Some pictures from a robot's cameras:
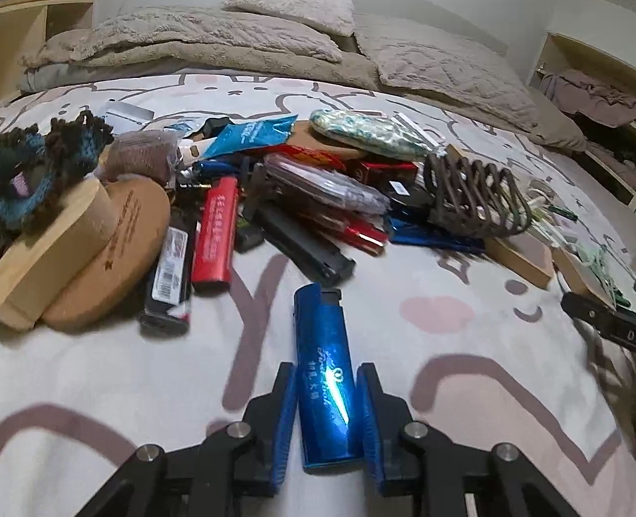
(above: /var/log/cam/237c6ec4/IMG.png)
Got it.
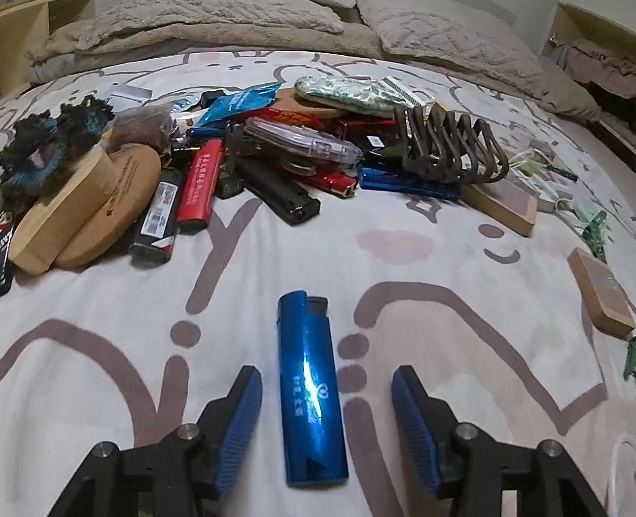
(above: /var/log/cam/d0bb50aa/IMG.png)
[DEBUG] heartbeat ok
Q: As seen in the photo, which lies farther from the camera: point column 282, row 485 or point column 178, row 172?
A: point column 178, row 172
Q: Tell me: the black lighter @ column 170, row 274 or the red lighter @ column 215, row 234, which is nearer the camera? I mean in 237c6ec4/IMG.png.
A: black lighter
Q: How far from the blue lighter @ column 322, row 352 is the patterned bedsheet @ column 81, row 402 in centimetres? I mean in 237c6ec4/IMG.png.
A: 10.1
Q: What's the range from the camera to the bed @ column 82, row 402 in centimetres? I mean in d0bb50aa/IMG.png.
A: 8.6
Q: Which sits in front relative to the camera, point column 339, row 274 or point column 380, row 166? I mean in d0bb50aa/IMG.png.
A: point column 339, row 274
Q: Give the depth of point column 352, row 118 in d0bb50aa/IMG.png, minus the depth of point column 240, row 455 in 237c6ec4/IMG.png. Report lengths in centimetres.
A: 18.4
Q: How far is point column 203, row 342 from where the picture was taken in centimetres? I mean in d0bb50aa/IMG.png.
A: 11.8
